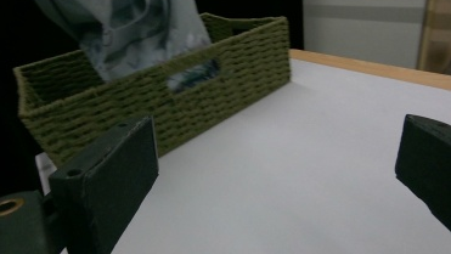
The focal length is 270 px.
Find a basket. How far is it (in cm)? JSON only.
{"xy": [238, 71], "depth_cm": 41.0}
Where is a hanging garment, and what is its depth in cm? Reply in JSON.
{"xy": [129, 11], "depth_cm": 30.9}
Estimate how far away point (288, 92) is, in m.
0.463
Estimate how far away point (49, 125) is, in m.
0.272
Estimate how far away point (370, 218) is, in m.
0.234
